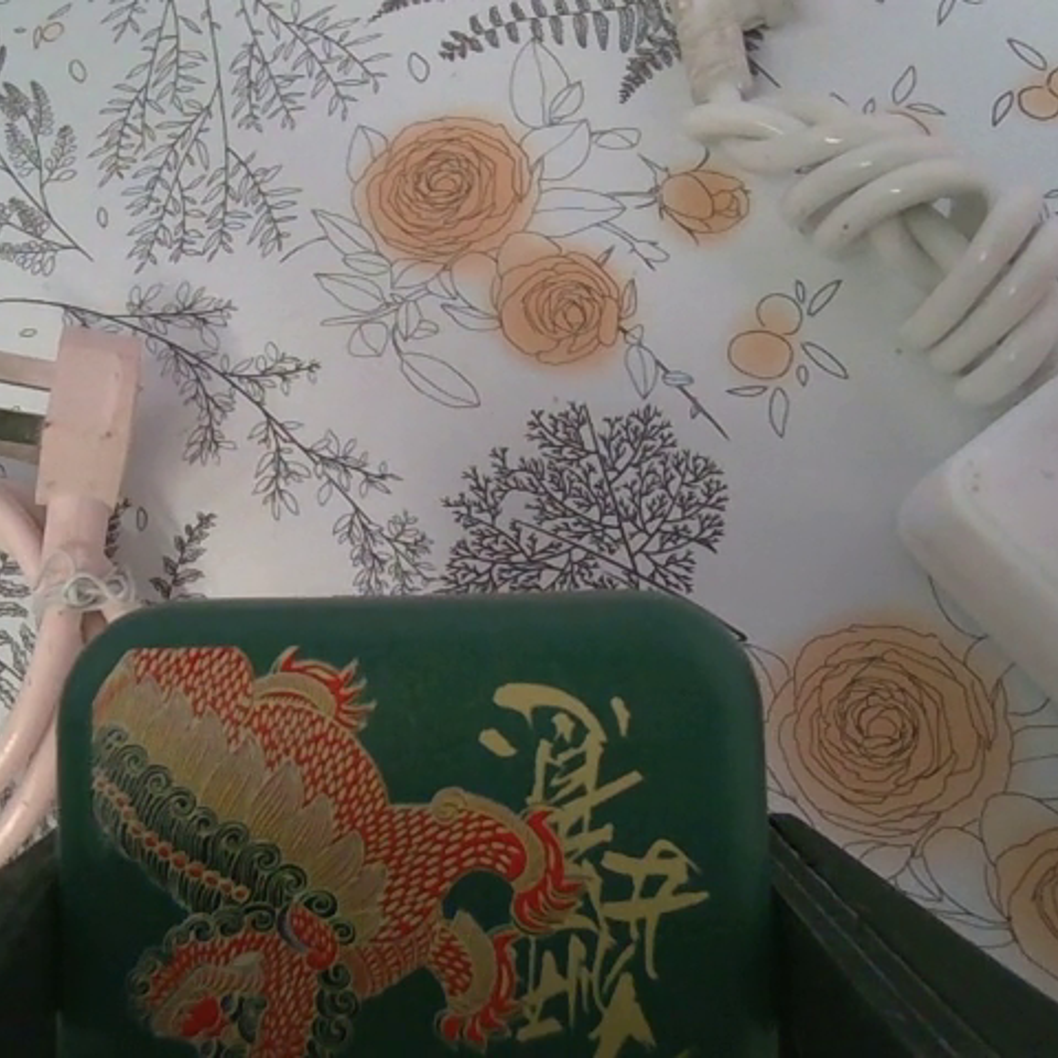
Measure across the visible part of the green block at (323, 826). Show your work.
True size ≈ 5.6 cm
Endpoints: (60, 826), (765, 826)
Size in pixels = 765 − 60 = 705 px
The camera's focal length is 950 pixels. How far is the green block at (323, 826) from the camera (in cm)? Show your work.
Distance from the camera = focal length × true size / size in pixels = 950 × 5.6 / 705 = 7.5 cm
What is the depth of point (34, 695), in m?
0.180
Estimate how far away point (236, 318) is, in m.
0.215
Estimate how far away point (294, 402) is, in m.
0.207
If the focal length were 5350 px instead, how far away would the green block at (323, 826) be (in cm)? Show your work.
Distance from the camera = focal length × true size / size in pixels = 5350 × 5.6 / 705 = 42.5 cm
